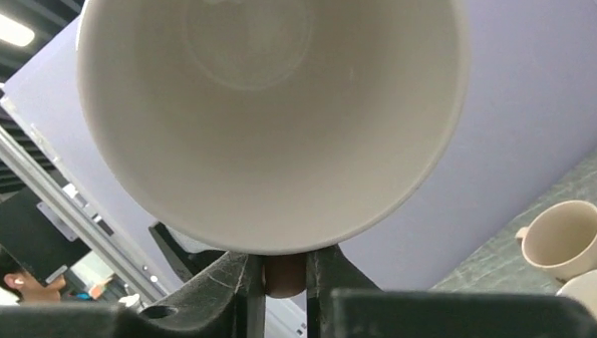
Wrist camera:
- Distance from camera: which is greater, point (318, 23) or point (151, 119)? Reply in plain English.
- Between point (318, 23) and point (151, 119), the object deeper in the scene is point (318, 23).
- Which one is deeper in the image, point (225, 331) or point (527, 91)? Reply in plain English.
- Between point (527, 91) and point (225, 331), the one lying at greater depth is point (527, 91).
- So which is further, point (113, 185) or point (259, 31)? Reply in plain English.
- Between point (113, 185) and point (259, 31), the greater distance from the camera belongs to point (113, 185).
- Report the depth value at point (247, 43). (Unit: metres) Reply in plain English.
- The camera is separated from point (247, 43) by 0.140 m.
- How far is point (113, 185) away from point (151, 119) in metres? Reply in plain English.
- The segment joining point (113, 185) and point (151, 119) has a length of 0.895 m.
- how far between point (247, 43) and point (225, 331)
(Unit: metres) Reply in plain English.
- The straight-line distance between point (247, 43) and point (225, 331) is 0.100 m.
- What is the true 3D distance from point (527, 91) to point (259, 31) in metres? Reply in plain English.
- The straight-line distance between point (527, 91) and point (259, 31) is 0.851 m.
